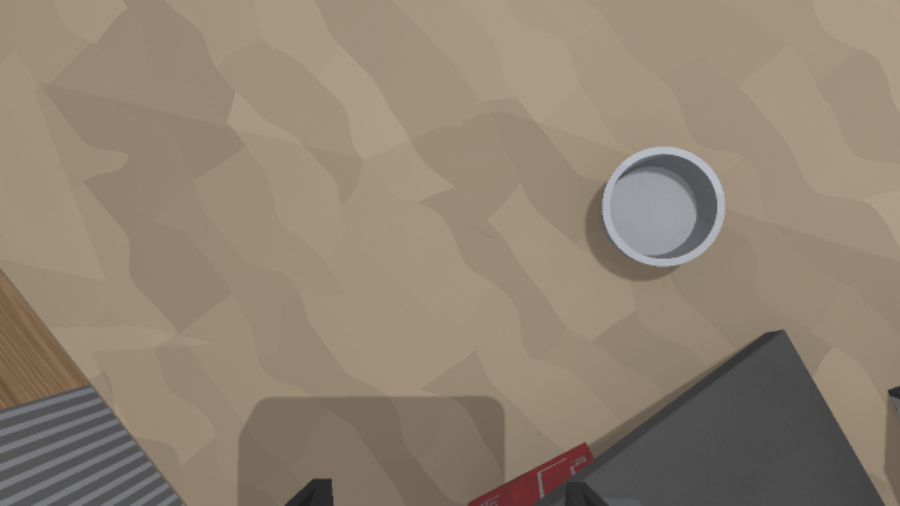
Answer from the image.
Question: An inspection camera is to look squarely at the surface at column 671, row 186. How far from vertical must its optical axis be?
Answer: 0 deg.

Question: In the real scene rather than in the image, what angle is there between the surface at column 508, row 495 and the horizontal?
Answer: 90 deg.

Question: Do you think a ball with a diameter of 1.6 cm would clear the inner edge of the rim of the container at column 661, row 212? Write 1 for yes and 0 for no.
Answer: 1

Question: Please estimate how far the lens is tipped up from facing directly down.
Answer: 5 deg.

